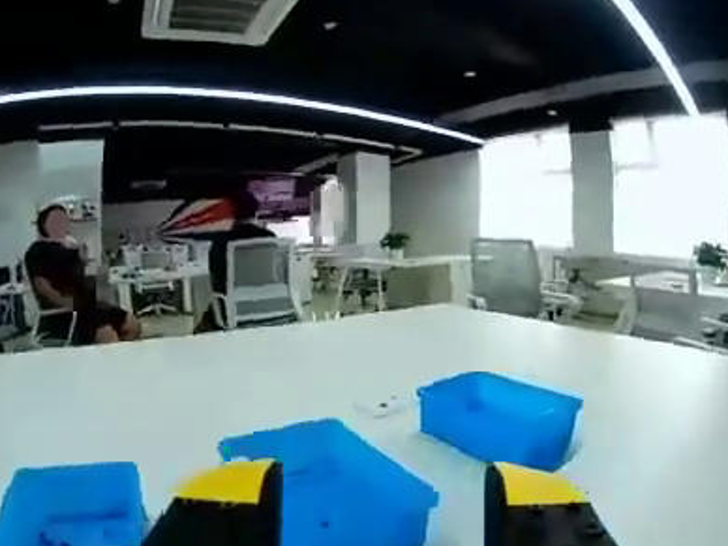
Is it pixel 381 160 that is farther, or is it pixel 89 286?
pixel 381 160

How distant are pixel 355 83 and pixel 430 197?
2.511 meters

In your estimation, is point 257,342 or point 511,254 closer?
point 257,342

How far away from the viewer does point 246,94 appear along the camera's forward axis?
331.1 centimetres

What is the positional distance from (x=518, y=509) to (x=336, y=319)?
1038 millimetres

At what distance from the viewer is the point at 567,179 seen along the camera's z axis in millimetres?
4530

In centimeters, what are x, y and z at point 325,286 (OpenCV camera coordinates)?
(-52.6, 18.1, 541.2)

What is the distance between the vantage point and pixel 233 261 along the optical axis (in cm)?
232.0

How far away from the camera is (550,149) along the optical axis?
182.94 inches

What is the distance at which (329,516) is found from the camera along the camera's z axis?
28.2cm

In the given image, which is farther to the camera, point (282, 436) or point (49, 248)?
point (49, 248)

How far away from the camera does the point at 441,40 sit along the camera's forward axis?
8.818 feet

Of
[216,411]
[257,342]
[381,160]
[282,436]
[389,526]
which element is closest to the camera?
[389,526]

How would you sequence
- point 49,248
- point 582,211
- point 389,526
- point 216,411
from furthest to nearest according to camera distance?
point 582,211 > point 49,248 > point 216,411 > point 389,526

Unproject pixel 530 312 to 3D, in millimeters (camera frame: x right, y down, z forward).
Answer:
(963, 224, 2147)

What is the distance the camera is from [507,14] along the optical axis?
87.88 inches

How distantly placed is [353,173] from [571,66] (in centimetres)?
330.6

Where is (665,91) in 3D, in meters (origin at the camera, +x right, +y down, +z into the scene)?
(3.338, -2.089, 3.116)

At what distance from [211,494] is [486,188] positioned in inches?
221.99

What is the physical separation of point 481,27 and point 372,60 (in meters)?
0.991

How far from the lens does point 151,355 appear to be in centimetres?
73.5

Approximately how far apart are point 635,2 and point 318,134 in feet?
13.603

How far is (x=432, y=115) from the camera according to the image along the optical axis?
14.645ft
